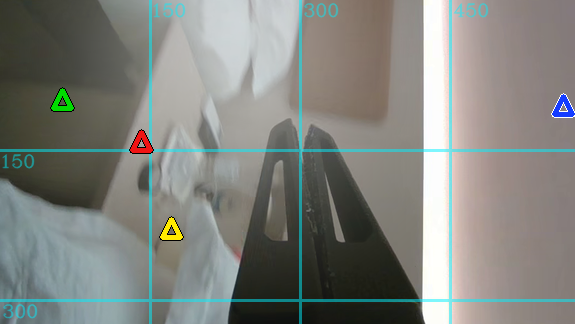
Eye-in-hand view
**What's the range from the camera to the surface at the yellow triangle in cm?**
81.5 centimetres

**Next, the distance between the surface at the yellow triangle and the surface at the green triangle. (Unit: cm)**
37.2 centimetres

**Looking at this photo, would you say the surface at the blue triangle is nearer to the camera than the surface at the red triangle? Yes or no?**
No

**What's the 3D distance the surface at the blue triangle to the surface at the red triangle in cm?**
121.7 centimetres

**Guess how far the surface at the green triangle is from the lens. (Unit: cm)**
73.8 centimetres

